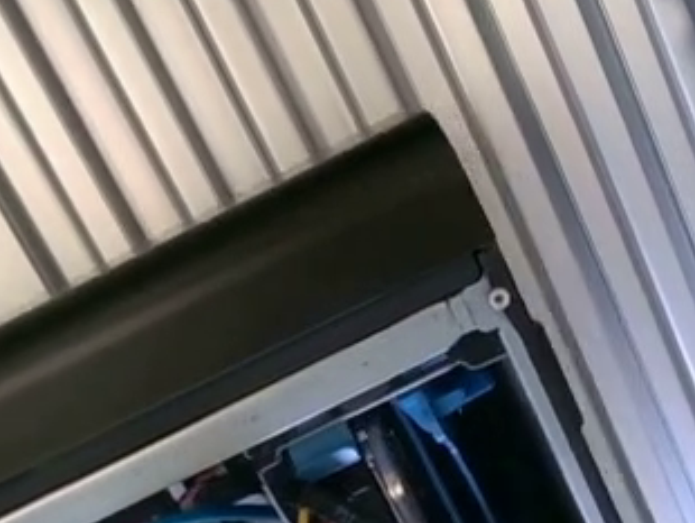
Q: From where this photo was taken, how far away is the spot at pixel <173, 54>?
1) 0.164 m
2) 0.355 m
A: 2)
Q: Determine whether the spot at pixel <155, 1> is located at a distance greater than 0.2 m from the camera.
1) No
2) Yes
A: 2)
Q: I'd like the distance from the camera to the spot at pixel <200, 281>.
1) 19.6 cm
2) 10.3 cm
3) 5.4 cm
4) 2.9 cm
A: 1)
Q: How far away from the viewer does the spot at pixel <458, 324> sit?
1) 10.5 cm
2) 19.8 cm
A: 2)
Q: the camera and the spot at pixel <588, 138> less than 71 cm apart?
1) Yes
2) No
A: 1)
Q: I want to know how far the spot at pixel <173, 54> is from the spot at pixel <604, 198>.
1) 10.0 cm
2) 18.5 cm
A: 2)
